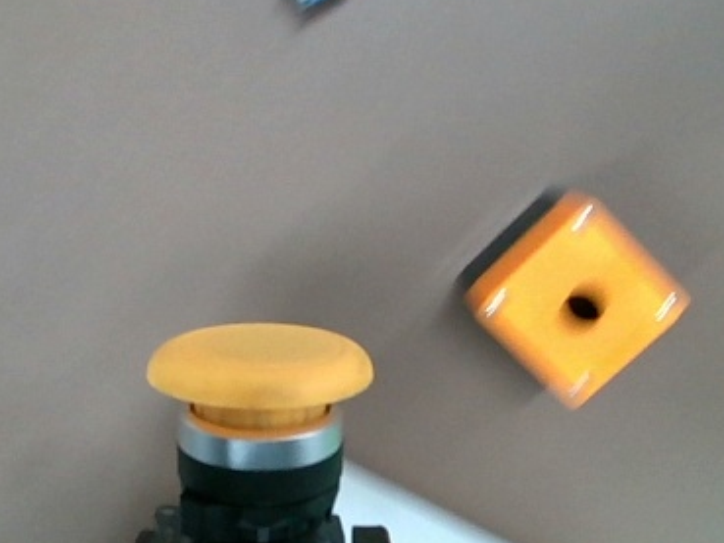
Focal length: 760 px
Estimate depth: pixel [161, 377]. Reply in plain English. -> Estimated at 5 inches.
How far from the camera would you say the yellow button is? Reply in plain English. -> Somewhere near 5 inches.
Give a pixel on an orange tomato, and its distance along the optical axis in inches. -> I don't see the orange tomato anywhere in the frame.
